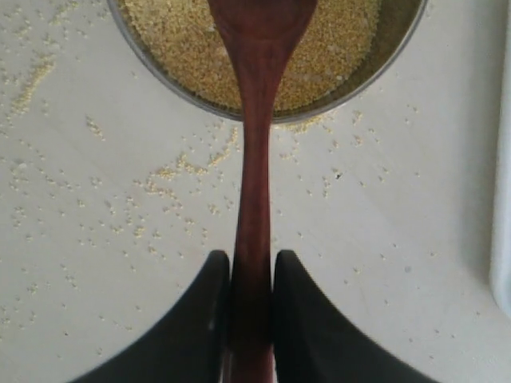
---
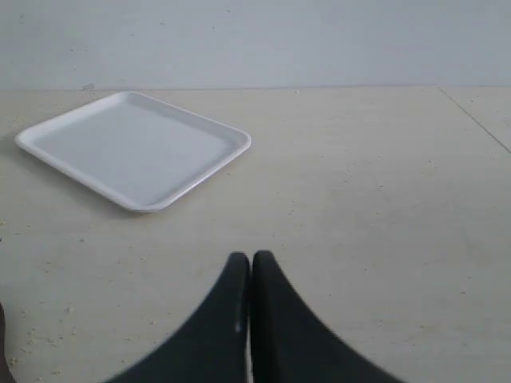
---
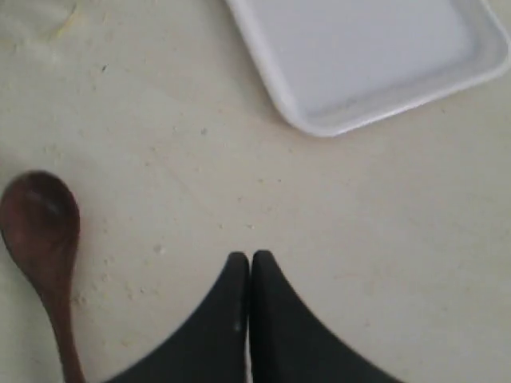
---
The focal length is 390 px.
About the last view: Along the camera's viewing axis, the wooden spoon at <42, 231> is 210 mm out.
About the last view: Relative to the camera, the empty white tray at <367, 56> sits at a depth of 296 mm.
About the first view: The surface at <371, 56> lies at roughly 187 mm from the camera.
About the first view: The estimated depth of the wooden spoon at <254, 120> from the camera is 114 mm.
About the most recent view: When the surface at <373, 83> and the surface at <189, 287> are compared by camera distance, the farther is the surface at <373, 83>.
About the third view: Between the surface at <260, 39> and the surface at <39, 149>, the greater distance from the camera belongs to the surface at <260, 39>.
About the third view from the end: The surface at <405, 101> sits 238 mm from the camera.
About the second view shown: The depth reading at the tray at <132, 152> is 496 mm.
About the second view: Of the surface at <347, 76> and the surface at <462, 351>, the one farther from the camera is the surface at <347, 76>.
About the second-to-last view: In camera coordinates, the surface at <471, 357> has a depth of 285 mm.
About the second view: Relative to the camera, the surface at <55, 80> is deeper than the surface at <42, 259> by 301 mm.
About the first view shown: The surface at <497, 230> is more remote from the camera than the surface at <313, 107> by 67 mm.
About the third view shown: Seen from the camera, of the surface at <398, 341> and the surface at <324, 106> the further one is the surface at <324, 106>.
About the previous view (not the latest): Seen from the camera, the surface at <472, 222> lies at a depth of 407 mm.
